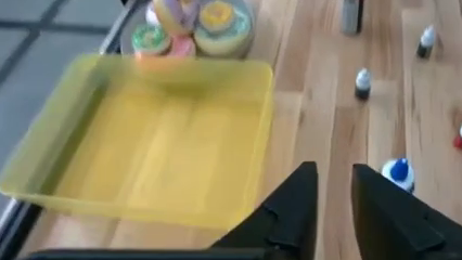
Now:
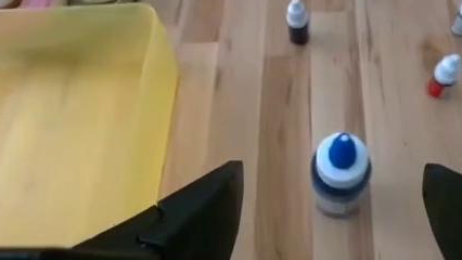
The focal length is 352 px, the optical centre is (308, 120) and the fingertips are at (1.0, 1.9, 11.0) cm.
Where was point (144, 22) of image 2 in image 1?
[260, 75]
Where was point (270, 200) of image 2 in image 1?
[335, 208]
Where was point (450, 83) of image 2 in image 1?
out of view
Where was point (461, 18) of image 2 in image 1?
out of view
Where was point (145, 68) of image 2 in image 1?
[264, 107]
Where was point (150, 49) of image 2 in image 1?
[267, 94]
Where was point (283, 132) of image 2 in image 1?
[346, 162]
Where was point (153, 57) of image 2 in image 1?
[268, 100]
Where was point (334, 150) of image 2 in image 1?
[394, 168]
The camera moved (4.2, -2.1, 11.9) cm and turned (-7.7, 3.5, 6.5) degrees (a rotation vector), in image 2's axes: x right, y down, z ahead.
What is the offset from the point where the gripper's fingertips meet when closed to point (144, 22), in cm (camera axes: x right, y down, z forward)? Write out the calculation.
Match in image 1: (260, 75)
Lens distortion: small
Corrected for the turn = (260, 75) rotated by (7.7, -3.5, -6.5) degrees = (229, 32)
Parallax in x = 229 - 144 = 85 px
Pixels from centre = 229 - 308 = -79 px
Depth = (focal length · move right - pixels from centre · move ahead) / parallax = (352 · 4.2 - (-79) · 11.9) / 85 = (1478.4 - (-940.1)) / 85 = 2418.5 / 85 = 28.5 cm
Right of the camera = (x - centre x) · depth / focal length = (144 - 308) · 28.5 / 352 = -13.3 cm
Down from the camera = (y - centre y) · depth / focal length = (22 - 120) · 28.5 / 352 = -7.9 cm
From the fingertips = (right, down, depth) - fingertips = (-13.3, -7.9, 28.5) - (1.0, 1.9, 11.0) = (-14.3, -9.8, 17.5) cm
Between the fingers? no
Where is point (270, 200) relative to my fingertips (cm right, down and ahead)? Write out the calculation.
Match in image 1: (335, 208)
Lens distortion: small
Corrected for the turn = (335, 208) rotated by (7.7, -3.5, -6.5) degrees = (320, 157)
Parallax in x = 320 - 270 = 50 px
Pixels from centre = 320 - 308 = 12 px
Depth = (focal length · move right - pixels from centre · move ahead) / parallax = (352 · 4.2 - 12 · 11.9) / 50 = (1478.4 - 142.8) / 50 = 1335.6 / 50 = 26.7 cm
Right of the camera = (x - centre x) · depth / focal length = (270 - 308) · 26.7 / 352 = -2.9 cm
Down from the camera = (y - centre y) · depth / focal length = (200 - 120) · 26.7 / 352 = 6.1 cm
From the fingertips = (right, down, depth) - fingertips = (-2.9, 6.1, 26.7) - (1.0, 1.9, 11.0) = (-3.9, 4.2, 15.7) cm
Between the fingers? no
